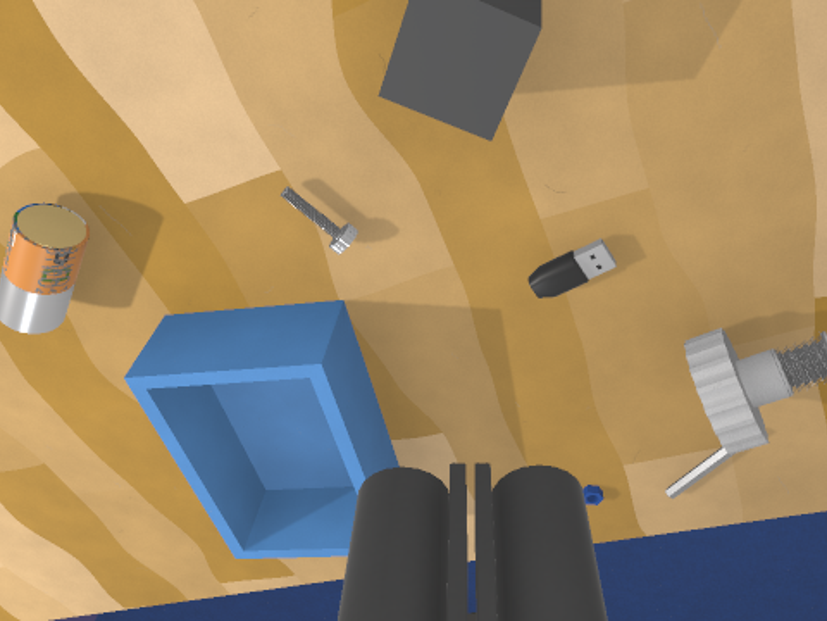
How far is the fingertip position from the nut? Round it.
Roughly 0.27 metres.
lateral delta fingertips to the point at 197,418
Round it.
Roughly 0.12 metres to the left.
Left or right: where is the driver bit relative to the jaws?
It's right for the driver bit.
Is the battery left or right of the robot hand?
From what I can see, left.
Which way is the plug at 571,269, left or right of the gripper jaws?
Right, I think.
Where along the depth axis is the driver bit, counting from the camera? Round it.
Approximately 0.34 metres.
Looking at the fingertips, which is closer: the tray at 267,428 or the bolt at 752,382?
The bolt is the nearer one.
